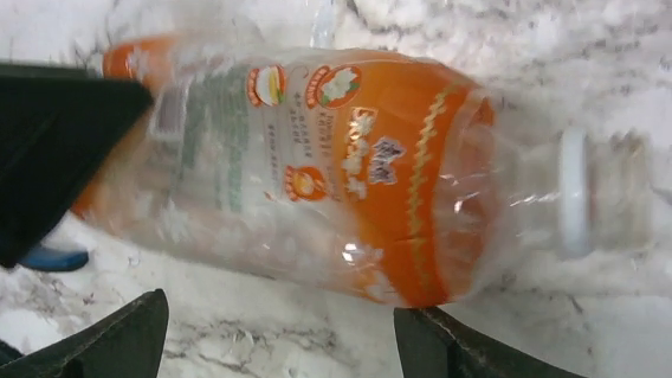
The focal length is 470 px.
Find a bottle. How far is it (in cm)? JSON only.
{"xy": [360, 173], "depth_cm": 11.2}
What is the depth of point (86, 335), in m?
0.107
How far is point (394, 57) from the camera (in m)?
0.119
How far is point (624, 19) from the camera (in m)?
0.121
